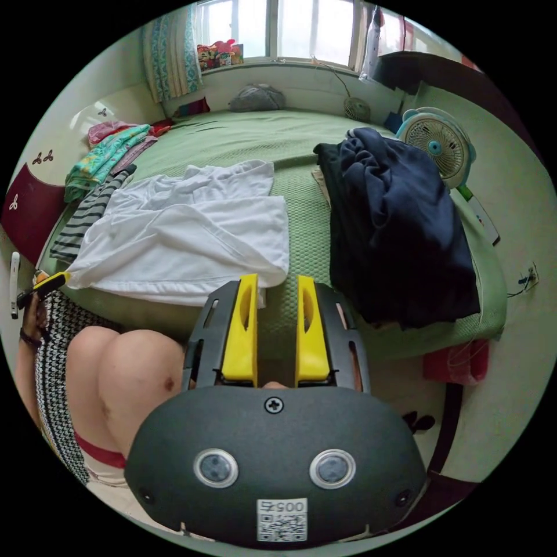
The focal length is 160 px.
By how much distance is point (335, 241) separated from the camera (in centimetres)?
20.9

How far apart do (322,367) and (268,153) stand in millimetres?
485

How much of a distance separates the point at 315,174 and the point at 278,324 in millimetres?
300

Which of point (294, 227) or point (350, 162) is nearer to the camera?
point (350, 162)

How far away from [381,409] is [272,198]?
0.940 feet

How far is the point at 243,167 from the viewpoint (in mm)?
288

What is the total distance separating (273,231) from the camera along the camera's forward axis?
22.5 cm

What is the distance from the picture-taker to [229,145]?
0.386 meters

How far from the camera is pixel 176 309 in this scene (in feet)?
0.634

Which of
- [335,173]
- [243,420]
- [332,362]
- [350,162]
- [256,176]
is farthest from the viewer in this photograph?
[256,176]

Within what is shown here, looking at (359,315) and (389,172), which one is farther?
(359,315)

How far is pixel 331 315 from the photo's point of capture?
0.084 m

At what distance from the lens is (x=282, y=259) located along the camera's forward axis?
19.9 centimetres

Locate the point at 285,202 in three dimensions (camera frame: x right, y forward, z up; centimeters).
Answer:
(0.9, 25.3, 13.3)

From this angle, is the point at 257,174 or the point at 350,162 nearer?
the point at 350,162

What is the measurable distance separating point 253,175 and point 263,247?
0.612 ft

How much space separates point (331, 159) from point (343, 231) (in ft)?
0.414

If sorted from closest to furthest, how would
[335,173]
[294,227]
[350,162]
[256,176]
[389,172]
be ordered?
[389,172]
[350,162]
[335,173]
[294,227]
[256,176]

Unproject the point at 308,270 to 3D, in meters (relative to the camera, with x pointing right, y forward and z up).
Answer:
(0.038, 0.207, 0.015)

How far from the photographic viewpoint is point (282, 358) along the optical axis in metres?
0.225

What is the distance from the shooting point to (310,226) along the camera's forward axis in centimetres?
23.8

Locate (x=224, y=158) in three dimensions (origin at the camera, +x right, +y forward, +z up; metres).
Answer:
(-0.150, 0.348, 0.333)

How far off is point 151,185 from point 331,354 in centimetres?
50.6
